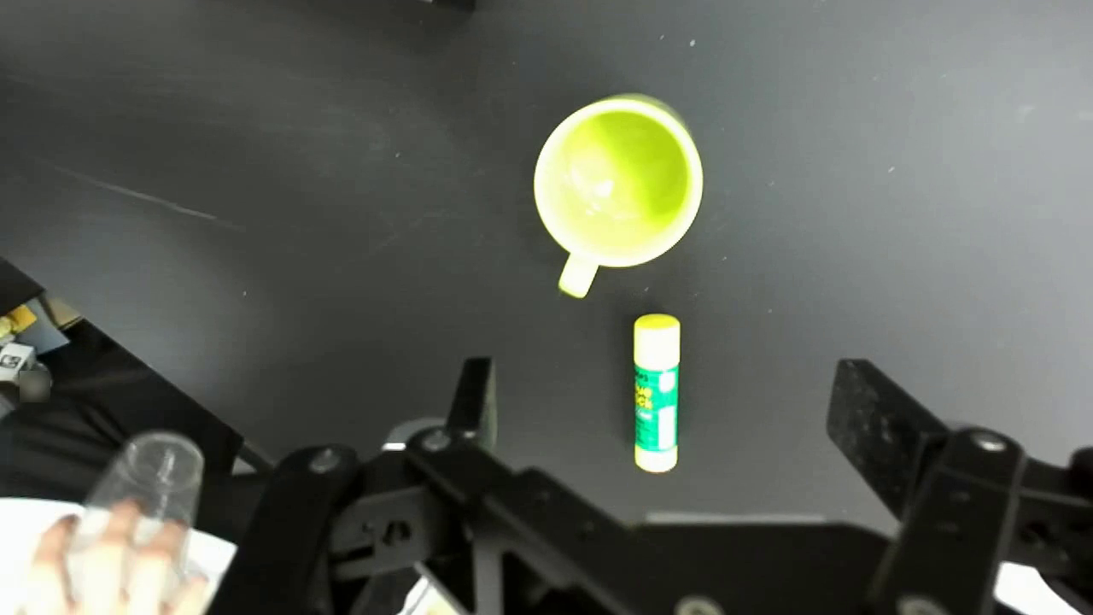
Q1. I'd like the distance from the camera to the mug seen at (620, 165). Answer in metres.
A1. 0.376 metres.

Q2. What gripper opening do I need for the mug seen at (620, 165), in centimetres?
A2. 8.6 centimetres.

